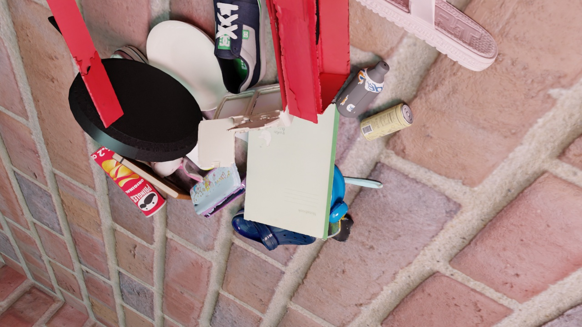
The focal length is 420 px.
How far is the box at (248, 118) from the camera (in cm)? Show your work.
Edge pixels: (197, 153), (281, 94)
Actual size across the line of sight ≈ 16.7 cm
Apparent size = sqrt((281 - 197)^2 + (153 - 94)^2) = 103 px
Distance = focal length * actual size / apparent size = 420 * 16.7 / 103 = 68.1 cm
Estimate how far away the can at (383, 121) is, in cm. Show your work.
Edge pixels: (360, 131), (411, 112)
Actual size across the line of sight ≈ 8.9 cm
Apparent size = sqrt((411 - 360)^2 + (131 - 112)^2) = 54 px
Distance = focal length * actual size / apparent size = 420 * 8.9 / 54 = 69.2 cm
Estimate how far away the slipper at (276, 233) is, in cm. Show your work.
Edge pixels: (236, 212), (312, 243)
Actual size across the line of sight ≈ 18.9 cm
Apparent size = sqrt((312 - 236)^2 + (243 - 212)^2) = 82 px
Distance = focal length * actual size / apparent size = 420 * 18.9 / 82 = 96.8 cm
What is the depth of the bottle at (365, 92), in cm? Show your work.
Edge pixels: (386, 62), (341, 114)
Actual size across the line of sight ≈ 10.9 cm
Apparent size = sqrt((386 - 341)^2 + (114 - 62)^2) = 69 px
Distance = focal length * actual size / apparent size = 420 * 10.9 / 69 = 66.3 cm
